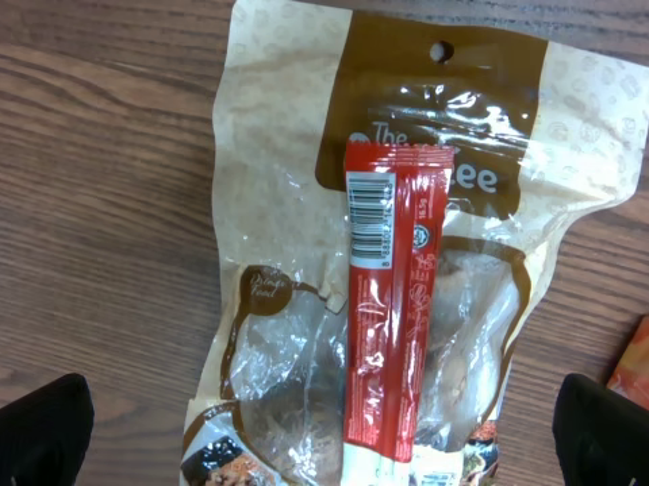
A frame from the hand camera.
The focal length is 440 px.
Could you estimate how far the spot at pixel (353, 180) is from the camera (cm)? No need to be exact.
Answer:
14 cm
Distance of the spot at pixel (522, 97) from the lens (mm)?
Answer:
149 mm
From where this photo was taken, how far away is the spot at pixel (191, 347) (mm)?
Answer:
212 mm
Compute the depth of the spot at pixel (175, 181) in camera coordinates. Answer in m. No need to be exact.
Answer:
0.18 m
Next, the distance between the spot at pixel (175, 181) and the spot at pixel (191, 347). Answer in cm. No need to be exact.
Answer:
8 cm
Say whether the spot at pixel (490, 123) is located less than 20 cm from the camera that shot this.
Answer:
yep
